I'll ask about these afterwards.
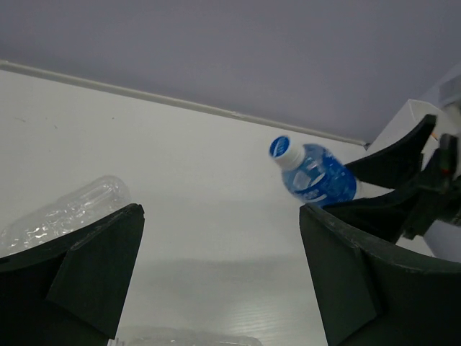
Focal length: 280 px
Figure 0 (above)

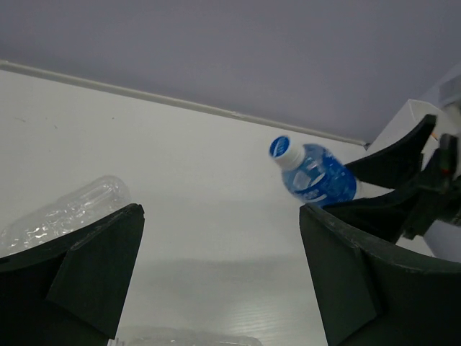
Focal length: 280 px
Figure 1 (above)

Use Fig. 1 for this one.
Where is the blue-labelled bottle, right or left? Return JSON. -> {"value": "right"}
